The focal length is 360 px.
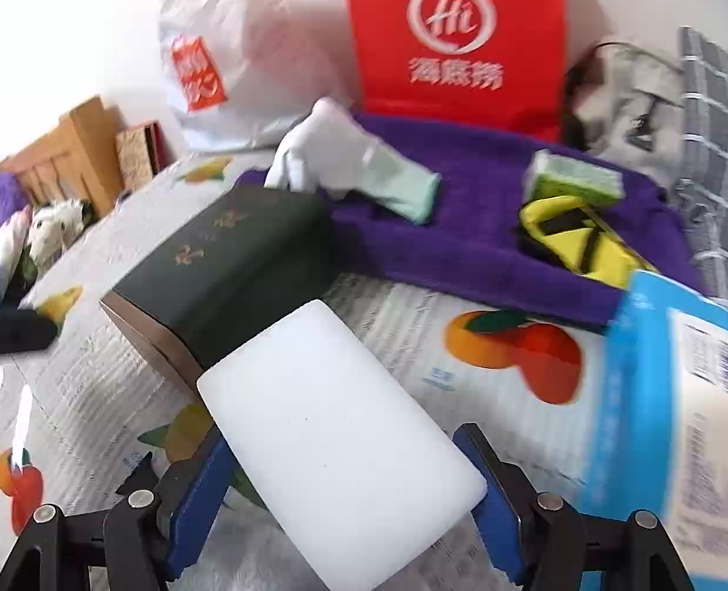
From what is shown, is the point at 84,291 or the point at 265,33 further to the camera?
the point at 265,33

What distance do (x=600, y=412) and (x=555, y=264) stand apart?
0.314ft

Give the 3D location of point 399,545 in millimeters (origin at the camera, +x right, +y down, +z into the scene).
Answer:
(9, 57, 68)

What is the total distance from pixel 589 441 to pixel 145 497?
0.186 metres

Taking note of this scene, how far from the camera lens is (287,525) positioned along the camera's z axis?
2.91 inches

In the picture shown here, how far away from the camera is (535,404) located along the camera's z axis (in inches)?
6.42

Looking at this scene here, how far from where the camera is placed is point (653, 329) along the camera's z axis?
4.63 inches

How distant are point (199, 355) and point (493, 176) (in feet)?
0.956

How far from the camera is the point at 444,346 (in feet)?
0.634

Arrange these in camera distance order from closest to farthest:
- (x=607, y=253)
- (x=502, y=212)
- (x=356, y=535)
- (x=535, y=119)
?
(x=356, y=535), (x=607, y=253), (x=502, y=212), (x=535, y=119)

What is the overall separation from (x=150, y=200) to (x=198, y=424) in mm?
327

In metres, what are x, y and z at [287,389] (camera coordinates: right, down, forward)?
(-0.021, 0.026, 0.097)

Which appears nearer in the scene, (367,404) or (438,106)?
(367,404)

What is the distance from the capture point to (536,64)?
0.274 m

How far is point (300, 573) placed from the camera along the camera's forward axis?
11.5 centimetres

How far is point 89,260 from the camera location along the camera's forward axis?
30.7 centimetres

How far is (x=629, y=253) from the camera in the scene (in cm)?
20.5
